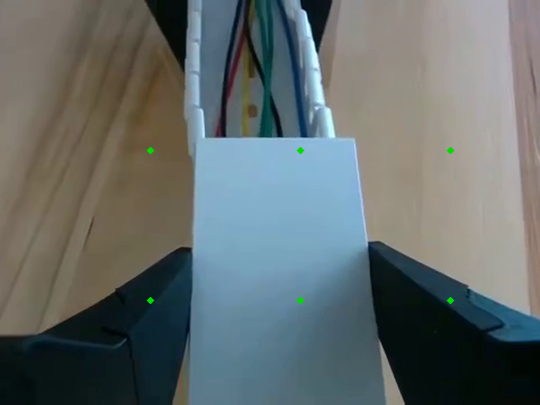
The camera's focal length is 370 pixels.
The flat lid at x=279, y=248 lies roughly 1.4cm from the fingertips.
